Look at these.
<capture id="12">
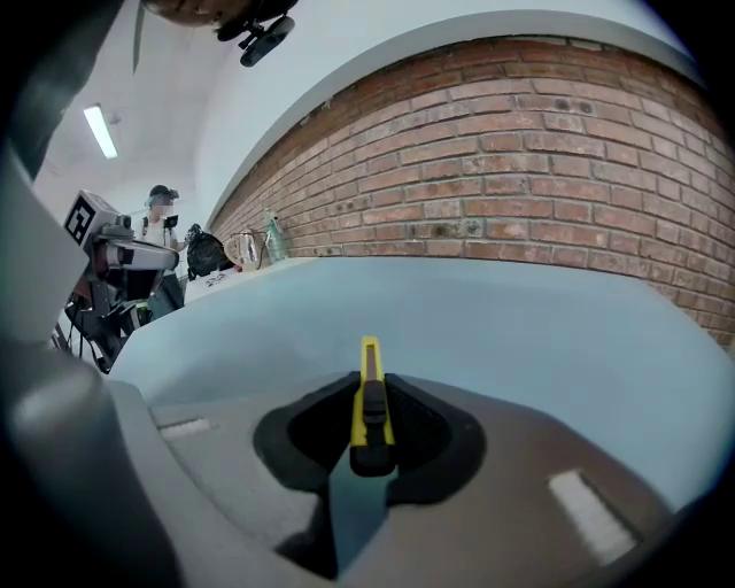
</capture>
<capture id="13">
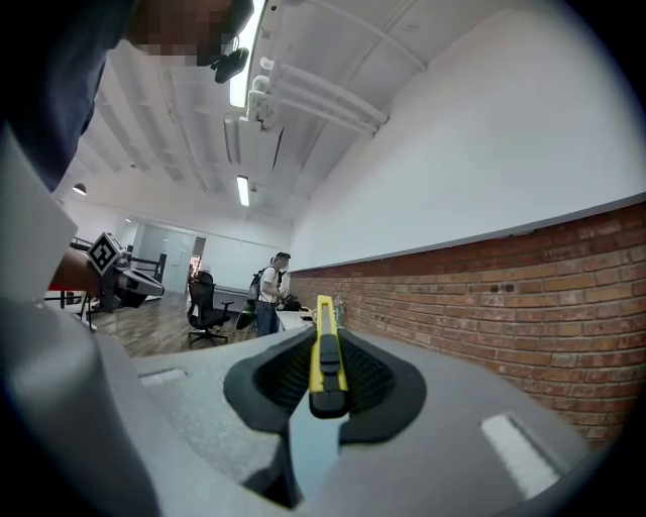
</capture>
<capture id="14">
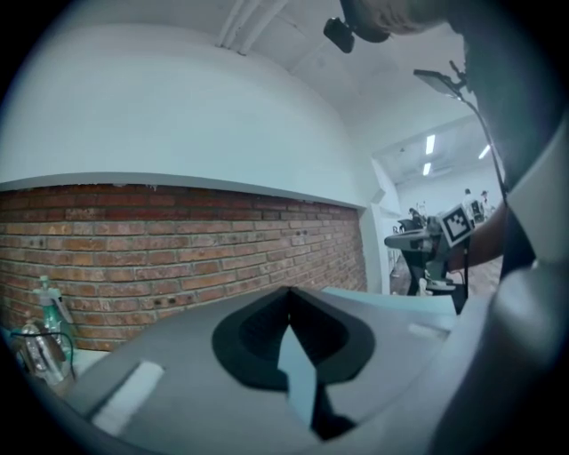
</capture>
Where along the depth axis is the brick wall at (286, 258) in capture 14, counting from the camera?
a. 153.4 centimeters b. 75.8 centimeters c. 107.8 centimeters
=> b
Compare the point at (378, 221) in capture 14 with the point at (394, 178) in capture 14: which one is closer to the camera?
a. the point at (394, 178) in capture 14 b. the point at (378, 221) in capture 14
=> b
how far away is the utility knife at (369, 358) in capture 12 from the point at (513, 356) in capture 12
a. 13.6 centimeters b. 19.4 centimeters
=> a
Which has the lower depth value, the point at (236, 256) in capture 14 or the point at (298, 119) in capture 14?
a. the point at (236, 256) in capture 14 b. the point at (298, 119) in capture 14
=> a
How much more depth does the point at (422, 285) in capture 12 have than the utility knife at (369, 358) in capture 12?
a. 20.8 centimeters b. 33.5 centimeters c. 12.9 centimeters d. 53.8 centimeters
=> a
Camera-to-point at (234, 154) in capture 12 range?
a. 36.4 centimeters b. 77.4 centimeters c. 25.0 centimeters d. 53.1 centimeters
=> b
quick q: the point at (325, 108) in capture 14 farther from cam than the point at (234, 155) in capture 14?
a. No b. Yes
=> b
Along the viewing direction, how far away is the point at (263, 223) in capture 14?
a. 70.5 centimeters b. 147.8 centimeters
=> a
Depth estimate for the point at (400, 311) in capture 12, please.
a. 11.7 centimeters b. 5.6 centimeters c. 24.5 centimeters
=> c
